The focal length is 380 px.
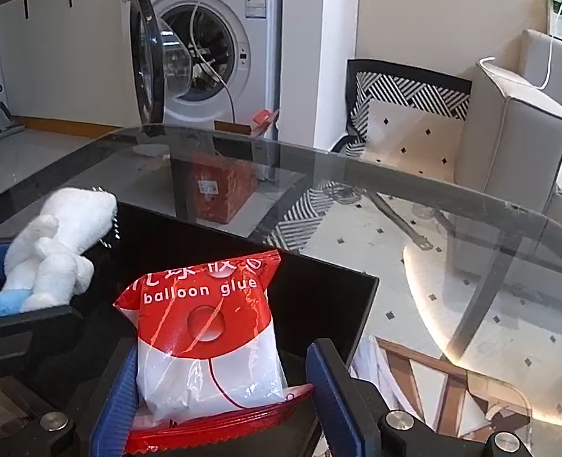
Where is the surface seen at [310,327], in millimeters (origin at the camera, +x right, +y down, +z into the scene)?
(16, 50, 191)

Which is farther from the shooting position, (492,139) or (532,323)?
(492,139)

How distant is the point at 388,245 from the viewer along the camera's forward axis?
0.382 metres

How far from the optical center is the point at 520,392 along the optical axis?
0.196 meters

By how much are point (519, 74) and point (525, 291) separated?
4.303 ft

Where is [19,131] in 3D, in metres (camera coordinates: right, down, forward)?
(-1.538, -0.619, 1.836)

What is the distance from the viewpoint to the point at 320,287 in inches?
6.89

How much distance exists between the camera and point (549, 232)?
1.260 feet

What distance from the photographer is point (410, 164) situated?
162.5 centimetres

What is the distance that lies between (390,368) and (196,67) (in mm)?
1212

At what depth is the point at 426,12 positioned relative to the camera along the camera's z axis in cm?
129.3

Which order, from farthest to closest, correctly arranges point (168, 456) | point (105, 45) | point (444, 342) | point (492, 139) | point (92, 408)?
point (105, 45)
point (492, 139)
point (444, 342)
point (168, 456)
point (92, 408)

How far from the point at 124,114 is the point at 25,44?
2.673 feet

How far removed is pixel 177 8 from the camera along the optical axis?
108.6cm

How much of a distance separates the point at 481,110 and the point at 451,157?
542 millimetres

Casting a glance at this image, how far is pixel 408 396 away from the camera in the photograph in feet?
0.643
